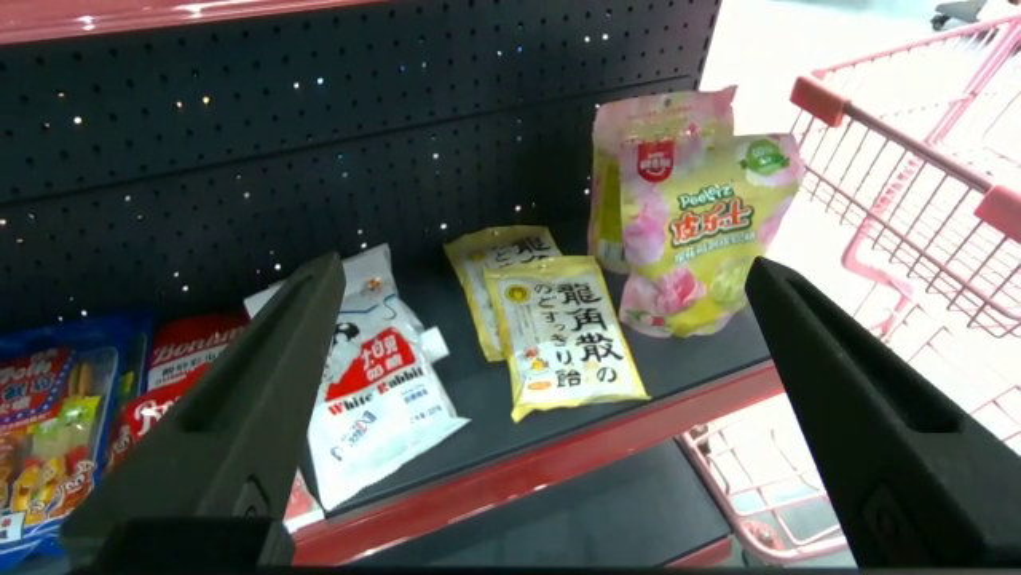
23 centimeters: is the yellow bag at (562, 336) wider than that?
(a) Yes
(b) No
(b) No

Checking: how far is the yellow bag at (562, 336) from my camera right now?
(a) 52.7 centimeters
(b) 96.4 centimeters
(a) 52.7 centimeters

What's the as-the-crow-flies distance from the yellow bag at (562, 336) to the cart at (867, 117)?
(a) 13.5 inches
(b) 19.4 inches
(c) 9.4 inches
(a) 13.5 inches

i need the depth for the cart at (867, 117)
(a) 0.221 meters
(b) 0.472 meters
(b) 0.472 meters

